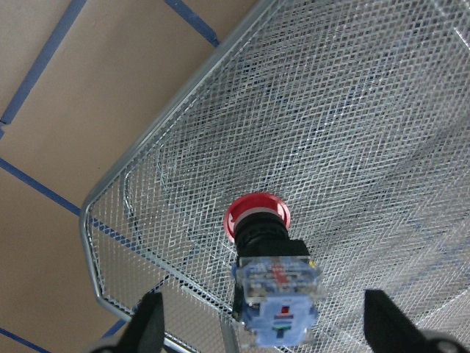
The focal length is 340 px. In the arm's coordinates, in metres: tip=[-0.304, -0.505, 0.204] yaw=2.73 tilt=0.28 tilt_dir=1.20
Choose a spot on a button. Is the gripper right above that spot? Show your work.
Button: at (270, 283)
Going straight down, the gripper lands at: (261, 299)
Error right in the picture: about 0.004 m
Error up in the picture: about 0.009 m
Picture right, in the arm's axes = (cos(yaw), sin(yaw)) = (cos(2.73), sin(2.73)) = (-0.916, 0.400)
Picture up, in the arm's axes = (-sin(yaw), cos(yaw)) = (-0.400, -0.916)
Move = error right * picture right + error up * picture up = 0.004 * (-0.916, 0.400) + 0.009 * (-0.400, -0.916) = (-0.007, -0.007) m
New position = tip + move = (-0.304, -0.505) + (-0.007, -0.007) = (-0.311, -0.512) m
Distance to move = sqrt((-0.007)^2 + (-0.007)^2) = 0.010 m
Lined up (within 0.02 m)? 0.010 < 0.02, so yes
